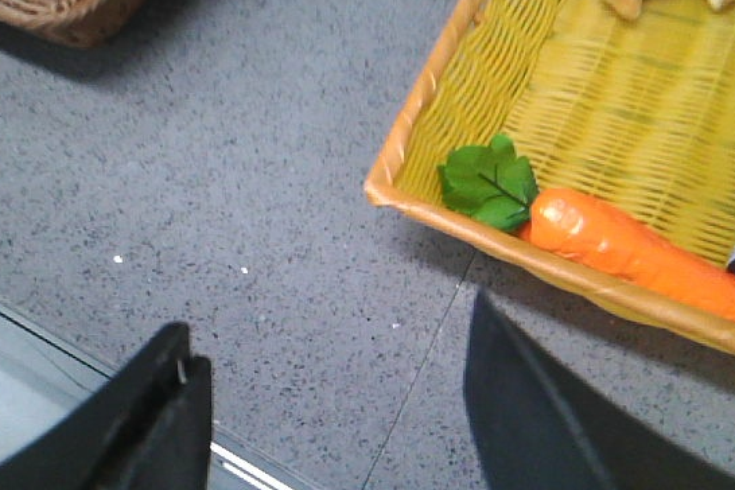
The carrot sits 237 mm from the gripper's fingertips.
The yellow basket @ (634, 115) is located 352 mm from the end effector's fingertips.
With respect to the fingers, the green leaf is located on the right.
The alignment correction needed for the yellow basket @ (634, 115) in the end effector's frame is 185 mm right and 32 mm down.
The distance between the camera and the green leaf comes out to 334 mm.
